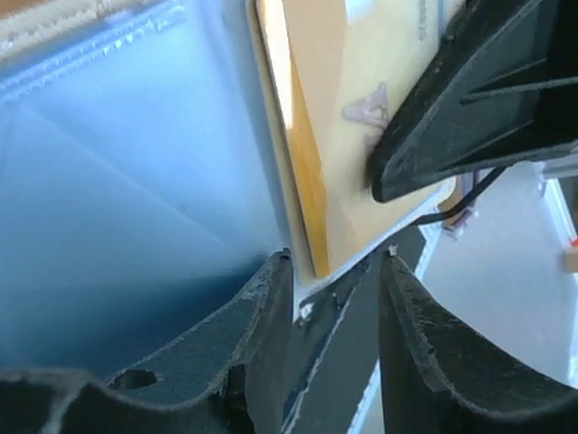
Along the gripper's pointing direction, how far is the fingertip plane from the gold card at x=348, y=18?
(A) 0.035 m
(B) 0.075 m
A
